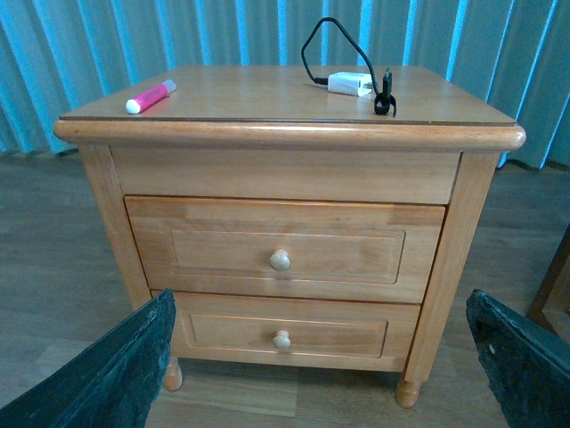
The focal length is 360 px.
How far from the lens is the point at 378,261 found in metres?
0.433

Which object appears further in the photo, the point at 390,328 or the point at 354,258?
the point at 390,328

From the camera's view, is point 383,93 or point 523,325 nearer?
point 523,325

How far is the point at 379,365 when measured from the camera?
21.44 inches

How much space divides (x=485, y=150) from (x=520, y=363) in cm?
31.8

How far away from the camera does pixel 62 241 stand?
3.514ft

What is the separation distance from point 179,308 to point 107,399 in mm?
470

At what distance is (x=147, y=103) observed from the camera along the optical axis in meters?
0.391

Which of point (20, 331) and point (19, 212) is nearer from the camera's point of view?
point (20, 331)

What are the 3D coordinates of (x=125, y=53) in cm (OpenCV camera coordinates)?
(-61.8, -63.3, 135.3)

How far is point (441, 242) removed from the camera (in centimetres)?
41.2

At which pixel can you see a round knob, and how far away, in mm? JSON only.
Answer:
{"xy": [280, 259], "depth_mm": 421}

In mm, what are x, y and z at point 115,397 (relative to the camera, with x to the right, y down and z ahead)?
(-34, 36, 70)

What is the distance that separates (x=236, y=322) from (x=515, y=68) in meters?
1.363

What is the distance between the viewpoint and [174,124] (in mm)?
359

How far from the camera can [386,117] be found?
0.353 m

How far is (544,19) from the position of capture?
1150mm

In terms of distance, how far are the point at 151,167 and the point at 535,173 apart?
1570mm
